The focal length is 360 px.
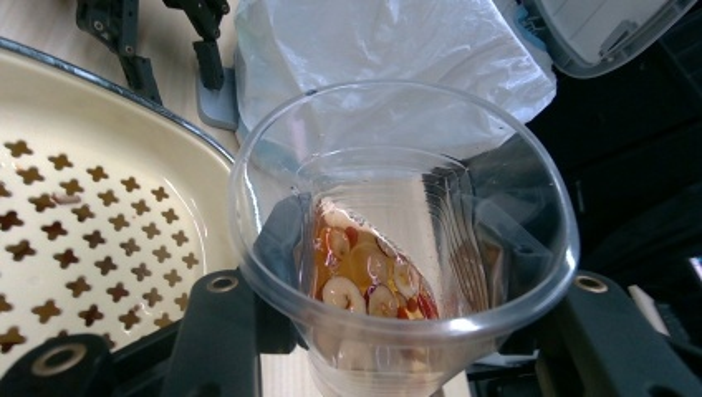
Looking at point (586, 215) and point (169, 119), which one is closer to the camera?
point (169, 119)

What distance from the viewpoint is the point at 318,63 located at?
0.250 meters

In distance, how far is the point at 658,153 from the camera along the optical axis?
4.503 feet

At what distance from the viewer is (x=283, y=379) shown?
0.923 ft

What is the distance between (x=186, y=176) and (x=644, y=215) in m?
1.876

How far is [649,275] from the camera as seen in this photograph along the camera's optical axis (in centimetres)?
150.1

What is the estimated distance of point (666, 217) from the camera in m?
1.441

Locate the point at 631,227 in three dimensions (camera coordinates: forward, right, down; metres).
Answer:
(1.537, 1.210, 0.127)

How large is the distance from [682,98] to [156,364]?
1.786 m

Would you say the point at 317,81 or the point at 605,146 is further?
the point at 605,146

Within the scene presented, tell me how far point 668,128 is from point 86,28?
5.746ft

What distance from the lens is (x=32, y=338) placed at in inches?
4.55

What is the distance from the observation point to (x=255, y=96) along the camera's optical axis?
29.0 centimetres

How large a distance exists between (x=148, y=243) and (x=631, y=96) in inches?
68.46

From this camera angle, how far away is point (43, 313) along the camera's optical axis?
0.120m

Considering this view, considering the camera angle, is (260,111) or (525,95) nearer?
(525,95)

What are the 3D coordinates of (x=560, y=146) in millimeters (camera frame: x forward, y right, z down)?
(1502, 881, -217)
